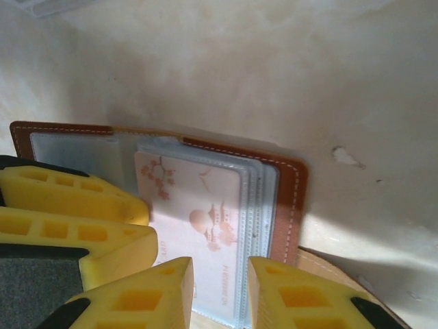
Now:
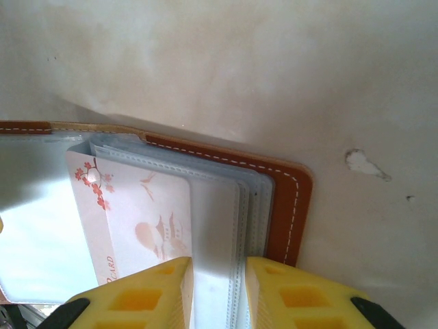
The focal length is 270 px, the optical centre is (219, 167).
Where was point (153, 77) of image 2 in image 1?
[191, 94]
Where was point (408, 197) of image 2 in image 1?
[377, 181]
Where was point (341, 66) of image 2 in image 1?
[326, 87]
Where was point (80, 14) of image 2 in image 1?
[138, 48]
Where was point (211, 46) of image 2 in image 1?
[235, 72]
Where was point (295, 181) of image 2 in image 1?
[296, 171]
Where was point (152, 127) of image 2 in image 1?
[188, 131]
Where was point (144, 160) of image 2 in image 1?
[183, 155]
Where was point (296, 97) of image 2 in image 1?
[296, 108]
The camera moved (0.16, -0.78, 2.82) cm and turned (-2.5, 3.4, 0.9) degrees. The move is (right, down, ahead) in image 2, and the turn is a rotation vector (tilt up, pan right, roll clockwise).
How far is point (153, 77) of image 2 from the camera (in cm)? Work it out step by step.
Same point in image 1: (191, 94)
Lens distortion: small
Without the rotation = (191, 94) rotated by (2.5, -3.4, -0.9) degrees = (173, 81)
Shift in x = 173 - 153 = 20 px
Pixels from centre = 173 - 219 = -46 px
Depth = (focal length * move right - pixels from centre * move ahead) / shift = (270 * 0.16 - (-46) * 2.82) / 20 = (43.2 - (-129.72)) / 20 = 172.92 / 20 = 8.6 cm
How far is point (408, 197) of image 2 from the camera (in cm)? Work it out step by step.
Same point in image 1: (377, 181)
Lens distortion: small
Without the rotation = (377, 181) rotated by (2.5, -3.4, -0.9) degrees = (356, 167)
Shift in x = 356 - 408 = -52 px
Pixels from centre = 356 - 219 = 137 px
Depth = (focal length * move right - pixels from centre * move ahead) / shift = (270 * 0.16 - 137 * 2.82) / (-52) = (43.2 - 386.34) / (-52) = -343.14 / (-52) = 6.6 cm
